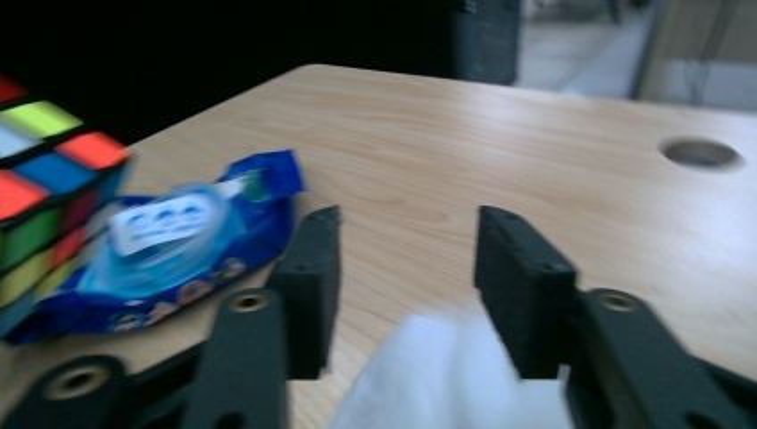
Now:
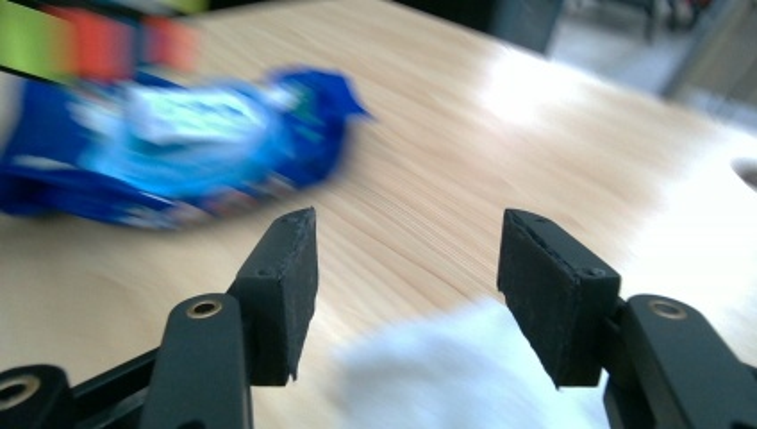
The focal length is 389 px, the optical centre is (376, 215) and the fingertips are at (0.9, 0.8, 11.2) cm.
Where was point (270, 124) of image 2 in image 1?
[224, 211]
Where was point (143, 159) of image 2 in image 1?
[124, 271]
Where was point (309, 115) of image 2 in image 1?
[260, 193]
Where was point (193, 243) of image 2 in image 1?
[168, 332]
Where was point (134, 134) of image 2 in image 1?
[115, 253]
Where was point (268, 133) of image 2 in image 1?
[223, 220]
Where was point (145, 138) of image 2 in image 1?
[122, 254]
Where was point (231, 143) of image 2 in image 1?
[192, 238]
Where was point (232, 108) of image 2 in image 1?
[191, 206]
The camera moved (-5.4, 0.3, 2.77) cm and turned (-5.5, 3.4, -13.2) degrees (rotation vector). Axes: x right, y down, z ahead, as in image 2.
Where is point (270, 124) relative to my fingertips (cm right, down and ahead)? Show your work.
Match in image 1: (224, 211)
Lens distortion: small
Without the rotation = (224, 211) rotated by (5.5, -3.4, 13.2) degrees = (205, 135)
Parallax in x = 205 - 270 = -65 px
Pixels from centre = 205 - 376 = -171 px
Depth = (focal length * move right - pixels from centre * move ahead) / parallax = (389 * (-5.4) - (-171) * 2.77) / (-65) = (-2100.6 - (-473.67)) / (-65) = -1626.93 / (-65) = 25.0 cm
Right of the camera = (x - centre x) * depth / focal length = (270 - 376) * 25.0 / 389 = -6.8 cm
Down from the camera = (y - centre y) * depth / focal length = (124 - 215) * 25.0 / 389 = -5.8 cm
From the fingertips = (right, down, depth) - fingertips = (-6.8, -5.8, 25.0) - (0.9, 0.8, 11.2) = (-7.7, -6.6, 13.8) cm
Between the fingers? no
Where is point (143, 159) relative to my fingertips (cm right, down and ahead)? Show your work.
Match in image 1: (124, 271)
Lens distortion: small
Without the rotation = (124, 271) rotated by (5.5, -3.4, 13.2) degrees = (88, 171)
Parallax in x = 88 - 143 = -55 px
Pixels from centre = 88 - 376 = -288 px
Depth = (focal length * move right - pixels from centre * move ahead) / parallax = (389 * (-5.4) - (-288) * 2.77) / (-55) = (-2100.6 - (-797.76)) / (-55) = -1302.84 / (-55) = 23.7 cm
Right of the camera ≈ -14.4 cm
Down from the camera ≈ -3.4 cm
From the fingertips = (right, down, depth) - fingertips = (-14.4, -3.4, 23.7) - (0.9, 0.8, 11.2) = (-15.3, -4.2, 12.5) cm
Between the fingers? no
